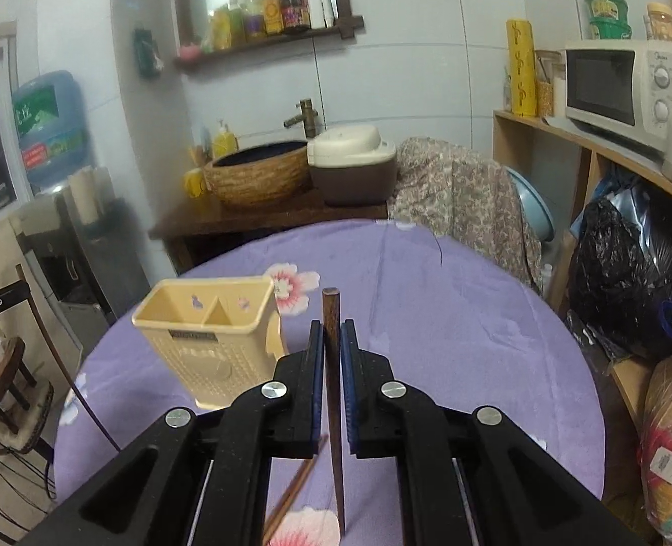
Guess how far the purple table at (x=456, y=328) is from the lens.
401 millimeters

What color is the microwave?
White, with a dark door

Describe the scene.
A round table with a purple floral cloth stands in a small tiled room, holding a cream plastic basket and some brown sticks. A black gripper in the foreground has an upright brown stick between its jaws. Behind it are a basin with a tap, a shelf of bottles, a water dispenser and a microwave on a wooden shelf.

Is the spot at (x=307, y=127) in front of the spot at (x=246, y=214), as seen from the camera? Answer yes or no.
no

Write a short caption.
Gripper with a brown stick over a tabletop

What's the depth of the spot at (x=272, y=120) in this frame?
1119 millimeters

